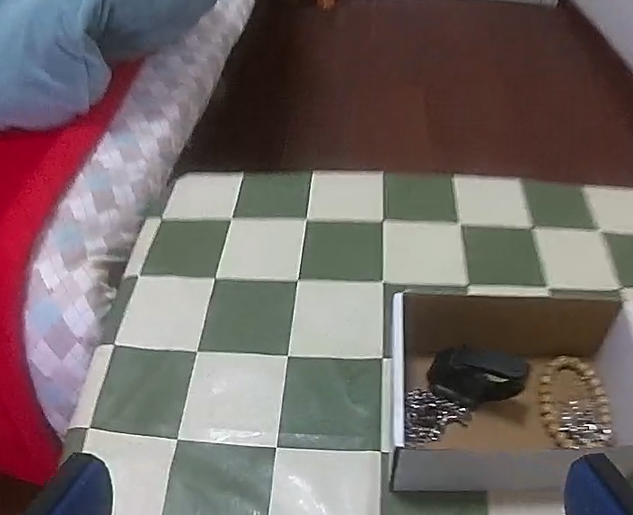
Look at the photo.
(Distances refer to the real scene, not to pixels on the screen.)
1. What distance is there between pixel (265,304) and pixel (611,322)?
About 29.0 centimeters.
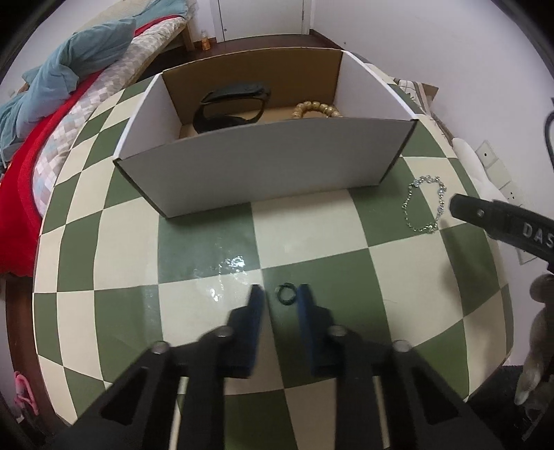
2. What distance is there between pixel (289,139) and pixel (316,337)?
About 9.6 centimeters.
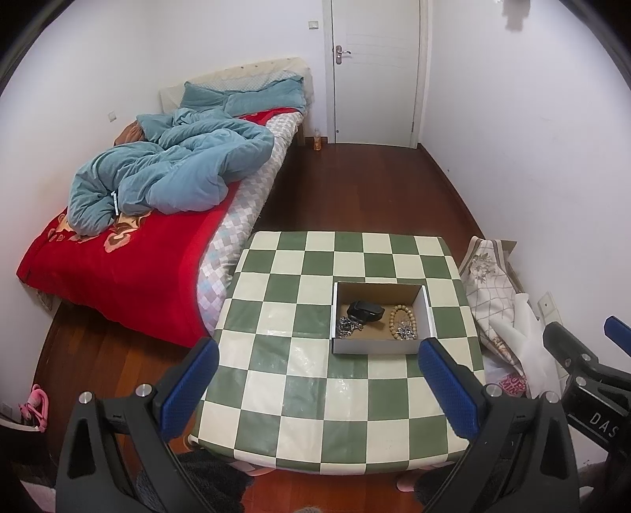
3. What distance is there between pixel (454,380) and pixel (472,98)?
About 175.5 centimeters.
